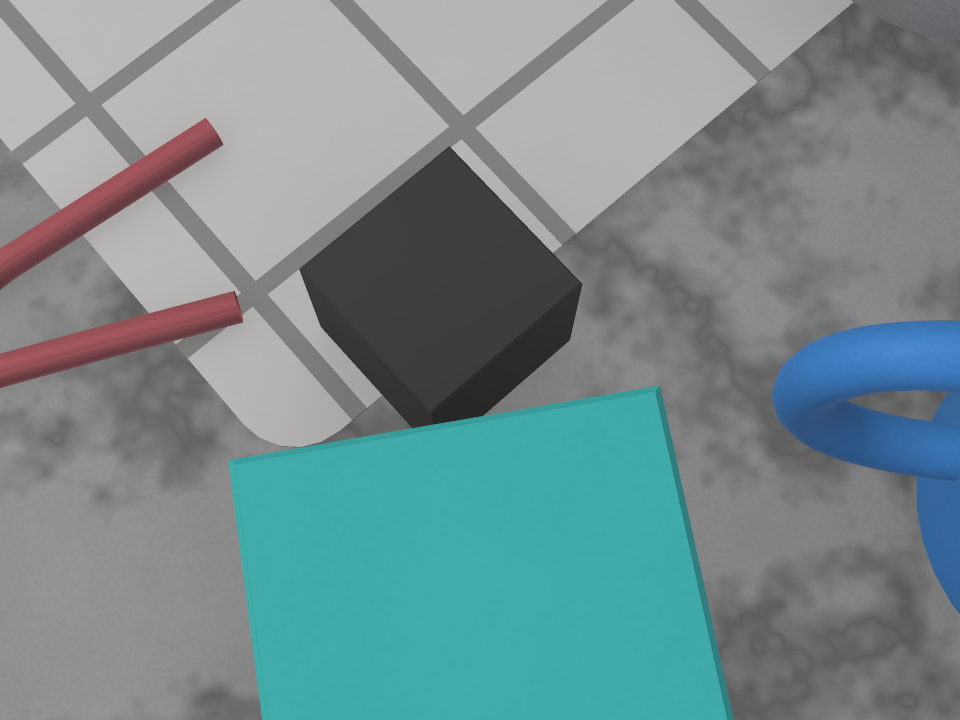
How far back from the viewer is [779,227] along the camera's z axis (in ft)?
0.897

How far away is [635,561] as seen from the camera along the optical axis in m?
0.192

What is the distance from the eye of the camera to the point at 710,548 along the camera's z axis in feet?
0.840

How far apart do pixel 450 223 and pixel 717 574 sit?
0.269ft

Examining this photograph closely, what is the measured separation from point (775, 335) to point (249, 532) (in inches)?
4.73

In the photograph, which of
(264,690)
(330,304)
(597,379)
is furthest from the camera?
(597,379)

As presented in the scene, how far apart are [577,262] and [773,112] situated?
0.052 m

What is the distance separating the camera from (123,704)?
0.815ft

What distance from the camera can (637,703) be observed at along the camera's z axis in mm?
187

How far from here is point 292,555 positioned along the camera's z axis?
0.192 meters

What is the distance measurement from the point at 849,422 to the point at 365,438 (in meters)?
0.085

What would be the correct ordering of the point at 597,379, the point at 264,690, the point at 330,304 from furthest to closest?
the point at 597,379 > the point at 330,304 > the point at 264,690

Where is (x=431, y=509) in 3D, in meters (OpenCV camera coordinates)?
(-0.007, 0.021, 0.194)

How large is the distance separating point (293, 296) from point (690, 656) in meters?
0.116

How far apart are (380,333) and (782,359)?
0.083m

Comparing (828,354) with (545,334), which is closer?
(828,354)

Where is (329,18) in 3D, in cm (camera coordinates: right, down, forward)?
(-3.1, -7.1, 28.5)

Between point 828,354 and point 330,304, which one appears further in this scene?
point 330,304

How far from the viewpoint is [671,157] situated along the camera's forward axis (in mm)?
278

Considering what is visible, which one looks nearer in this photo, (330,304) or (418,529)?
(418,529)

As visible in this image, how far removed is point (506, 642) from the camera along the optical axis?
7.44 inches

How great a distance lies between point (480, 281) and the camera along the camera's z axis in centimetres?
23.4

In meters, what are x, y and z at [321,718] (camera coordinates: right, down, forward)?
(-0.021, 0.049, 0.186)
